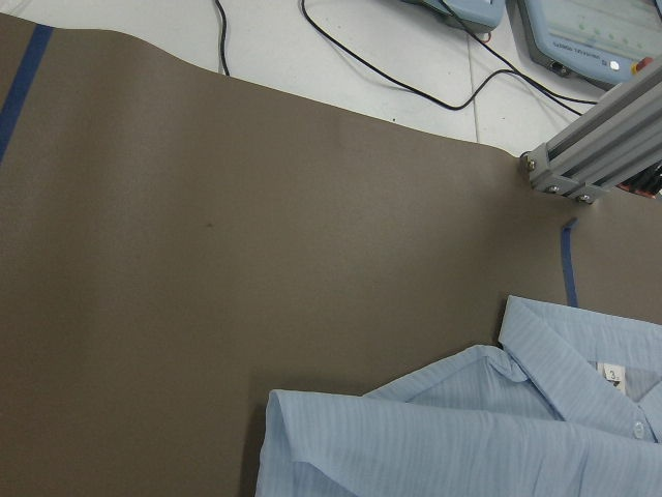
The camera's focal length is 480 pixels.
Point column 317, row 143 appears at a camera distance of 34.4 centimetres.
Looking through the camera, point column 56, row 161 is about 27.6 centimetres away.
The camera sees point column 247, row 249 at a depth of 29.6 centimetres.
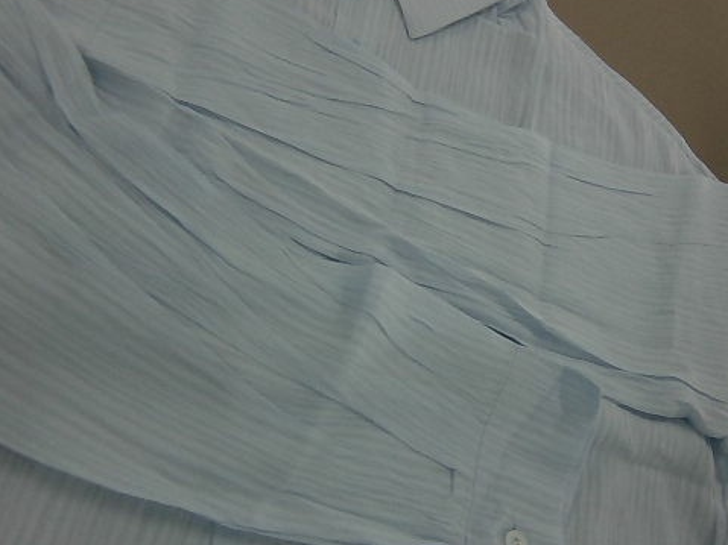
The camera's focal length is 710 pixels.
Point column 718, row 116 appears at a camera distance of 50.8 centimetres.
Looking through the camera, point column 347, row 384 is about 31.1 centimetres away.
The camera sees point column 535, row 404 at a depth of 34.6 centimetres.
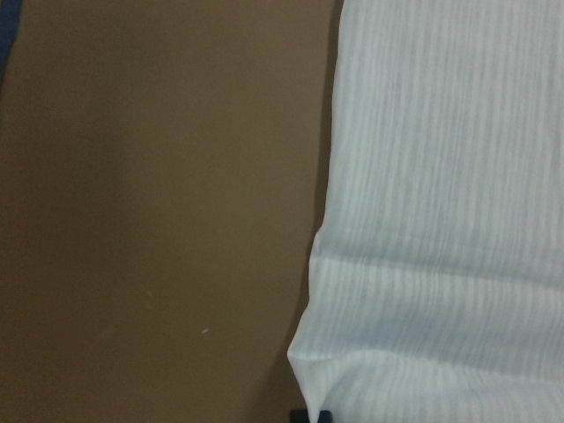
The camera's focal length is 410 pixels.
Point column 86, row 113 appears at a camera distance of 18.5 centimetres.
Looking through the camera, point column 128, row 190 is about 18.4 centimetres away.
The camera sees point column 557, row 382 at a depth of 18.8 centimetres.
